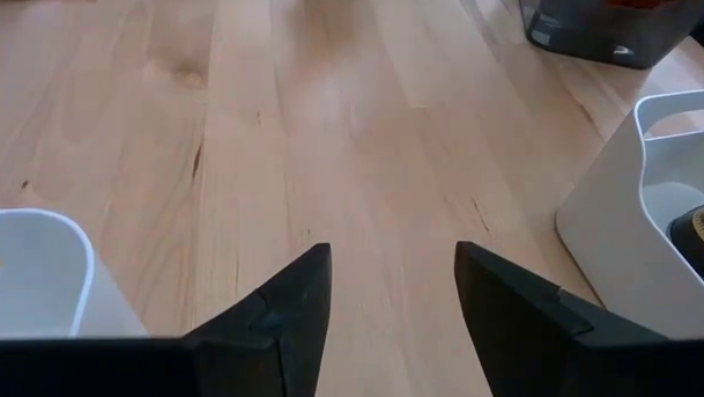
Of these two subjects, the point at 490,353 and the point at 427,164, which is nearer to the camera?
the point at 490,353

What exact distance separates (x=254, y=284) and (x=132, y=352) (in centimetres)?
15.6

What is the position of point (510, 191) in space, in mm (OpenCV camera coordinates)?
(100, -4, 236)

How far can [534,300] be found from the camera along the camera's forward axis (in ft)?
0.23

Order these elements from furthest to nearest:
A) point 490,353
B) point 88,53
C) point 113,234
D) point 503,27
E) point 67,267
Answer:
point 503,27 > point 88,53 > point 113,234 > point 67,267 > point 490,353

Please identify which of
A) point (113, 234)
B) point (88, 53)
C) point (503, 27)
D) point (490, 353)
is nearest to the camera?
point (490, 353)

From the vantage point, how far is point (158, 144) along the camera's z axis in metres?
0.23

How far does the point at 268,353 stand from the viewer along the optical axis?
0.05 m

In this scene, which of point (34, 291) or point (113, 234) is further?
point (113, 234)

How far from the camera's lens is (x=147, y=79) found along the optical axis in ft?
0.86

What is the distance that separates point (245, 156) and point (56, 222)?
0.425 ft

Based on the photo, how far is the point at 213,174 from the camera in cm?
22.1

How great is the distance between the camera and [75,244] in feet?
0.35

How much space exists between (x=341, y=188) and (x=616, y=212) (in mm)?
142

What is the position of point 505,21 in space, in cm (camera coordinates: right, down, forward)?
(15.0, -17.2, 36.0)

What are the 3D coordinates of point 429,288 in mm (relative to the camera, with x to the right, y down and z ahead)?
(40, 46, 193)

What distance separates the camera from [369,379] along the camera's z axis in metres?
0.17

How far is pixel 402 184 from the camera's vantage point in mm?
231

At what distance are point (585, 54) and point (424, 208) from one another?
24.0 cm

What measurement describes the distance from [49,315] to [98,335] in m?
0.07

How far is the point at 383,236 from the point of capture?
20.8 cm

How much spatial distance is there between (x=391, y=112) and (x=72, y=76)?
221 mm

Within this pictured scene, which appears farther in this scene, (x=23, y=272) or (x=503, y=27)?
(x=503, y=27)
